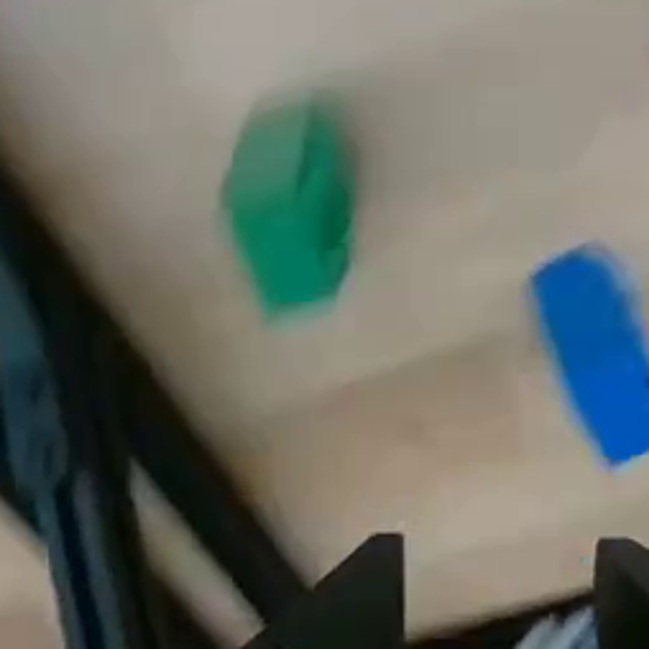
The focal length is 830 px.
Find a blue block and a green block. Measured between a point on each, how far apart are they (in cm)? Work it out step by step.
Blue block: at (604, 351), depth ≈ 22.2 cm
Green block: at (290, 205), depth ≈ 18.8 cm
Difference across the image ≈ 8.5 cm
Depth difference = 22.2 - 18.8 = 3.4 cm
Distance = sqrt(difference across the image^2 + depth difference^2) = sqrt(8.5^2 + 3.4^2) = 9.2 cm
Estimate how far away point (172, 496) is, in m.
0.301
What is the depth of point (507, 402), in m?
0.303
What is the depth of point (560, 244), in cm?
26.4
